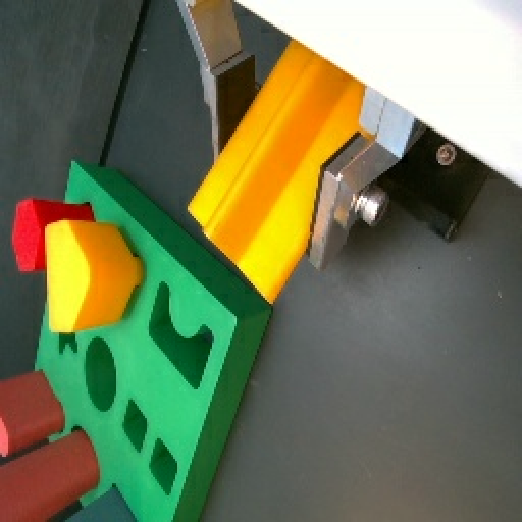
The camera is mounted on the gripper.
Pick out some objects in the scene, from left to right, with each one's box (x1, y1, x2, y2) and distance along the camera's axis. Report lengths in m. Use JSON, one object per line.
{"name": "red block", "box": [0, 430, 100, 522], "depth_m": 0.269}
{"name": "red block", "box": [0, 371, 65, 457], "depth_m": 0.321}
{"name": "red block", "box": [12, 200, 94, 271], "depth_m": 0.262}
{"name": "green shape sorting board", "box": [37, 163, 271, 522], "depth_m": 0.258}

